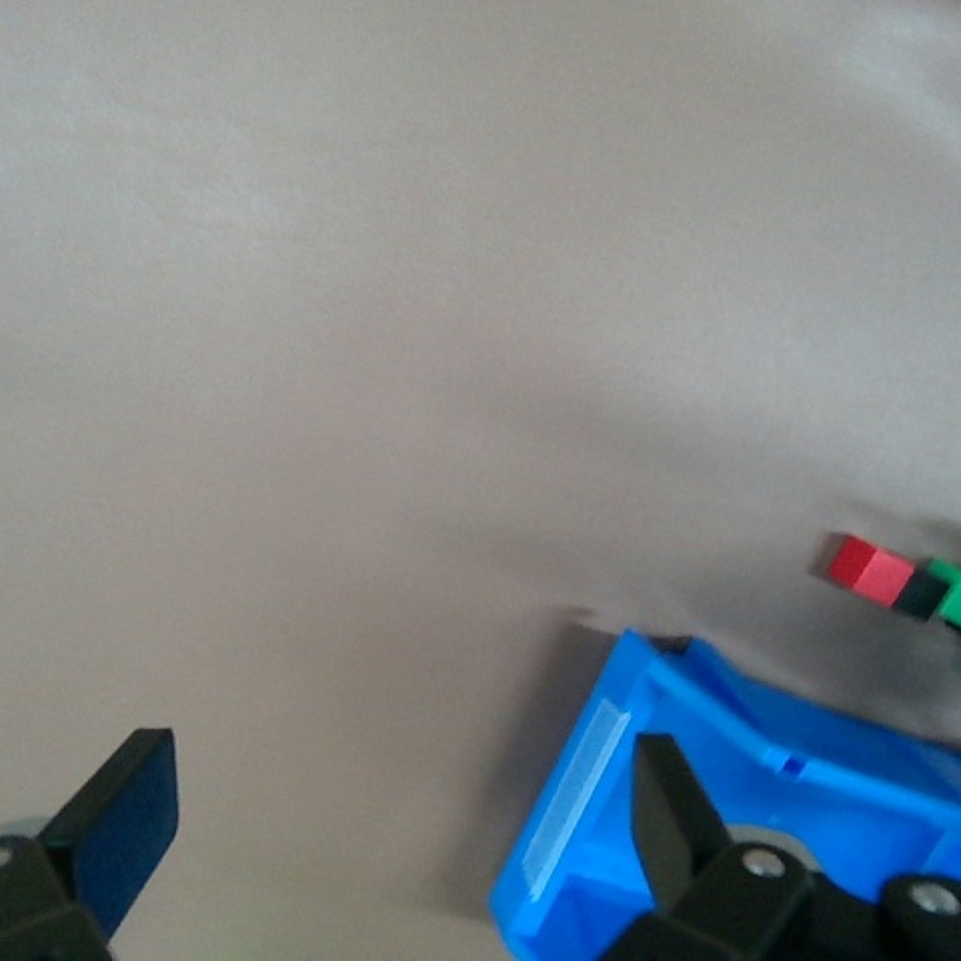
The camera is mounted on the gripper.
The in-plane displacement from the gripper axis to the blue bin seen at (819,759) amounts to 22.6 cm right and 12.3 cm down.
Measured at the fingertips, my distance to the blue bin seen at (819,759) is 38.1 cm.
